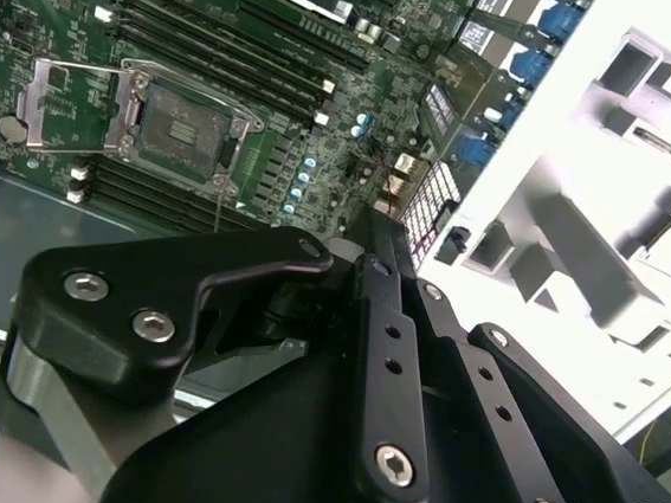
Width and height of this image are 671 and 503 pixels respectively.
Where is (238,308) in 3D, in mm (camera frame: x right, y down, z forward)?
(-20, 12, 99)

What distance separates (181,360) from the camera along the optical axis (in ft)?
0.227

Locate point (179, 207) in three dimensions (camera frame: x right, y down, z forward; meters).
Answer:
(-0.123, -0.034, 0.372)

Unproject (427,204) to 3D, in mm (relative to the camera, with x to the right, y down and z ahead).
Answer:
(55, -28, 280)

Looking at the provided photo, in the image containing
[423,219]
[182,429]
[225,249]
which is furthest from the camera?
[423,219]

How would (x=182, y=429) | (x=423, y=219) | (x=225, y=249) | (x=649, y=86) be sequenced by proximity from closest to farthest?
(x=182, y=429) < (x=225, y=249) < (x=423, y=219) < (x=649, y=86)

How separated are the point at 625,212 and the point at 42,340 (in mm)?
411

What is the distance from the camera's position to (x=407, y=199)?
0.327 meters

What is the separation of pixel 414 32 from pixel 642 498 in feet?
0.946

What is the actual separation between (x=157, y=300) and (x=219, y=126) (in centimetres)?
28.3

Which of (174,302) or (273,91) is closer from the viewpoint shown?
(174,302)

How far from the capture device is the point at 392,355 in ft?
0.278

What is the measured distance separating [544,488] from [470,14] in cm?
29.4

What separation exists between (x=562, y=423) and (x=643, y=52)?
285 millimetres

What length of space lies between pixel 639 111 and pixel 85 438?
0.388m

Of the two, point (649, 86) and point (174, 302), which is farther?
point (649, 86)

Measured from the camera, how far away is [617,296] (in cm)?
25.9

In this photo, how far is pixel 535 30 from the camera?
0.196 meters

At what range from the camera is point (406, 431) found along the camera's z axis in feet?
0.226

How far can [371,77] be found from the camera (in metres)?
0.318

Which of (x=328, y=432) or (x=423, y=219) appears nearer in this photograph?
(x=328, y=432)

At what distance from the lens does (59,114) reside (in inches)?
13.42

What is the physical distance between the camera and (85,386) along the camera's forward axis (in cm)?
6.9
